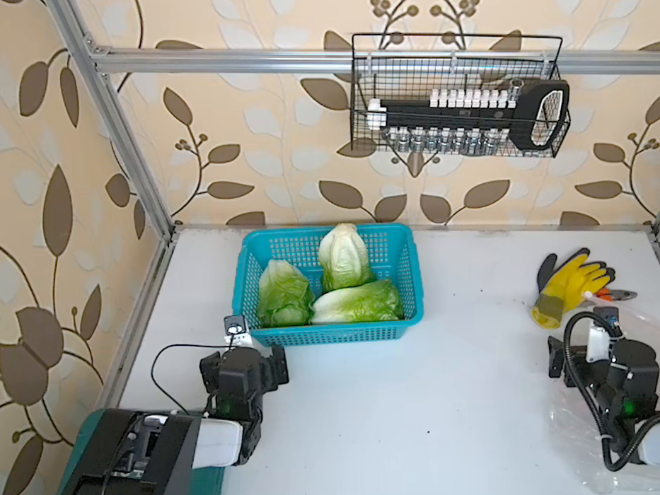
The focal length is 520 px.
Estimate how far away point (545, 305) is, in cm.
106.1
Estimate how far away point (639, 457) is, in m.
0.68
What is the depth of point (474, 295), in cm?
110.7
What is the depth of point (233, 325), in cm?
82.4
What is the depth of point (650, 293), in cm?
109.5
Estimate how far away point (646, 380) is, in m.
0.71
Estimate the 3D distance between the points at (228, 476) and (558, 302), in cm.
70.5
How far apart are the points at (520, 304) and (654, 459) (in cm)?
47.7
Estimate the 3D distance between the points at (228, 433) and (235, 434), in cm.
1.6
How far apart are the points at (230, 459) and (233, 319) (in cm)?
24.1
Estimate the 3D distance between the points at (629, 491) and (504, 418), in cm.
22.1
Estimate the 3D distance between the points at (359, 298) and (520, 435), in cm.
37.5
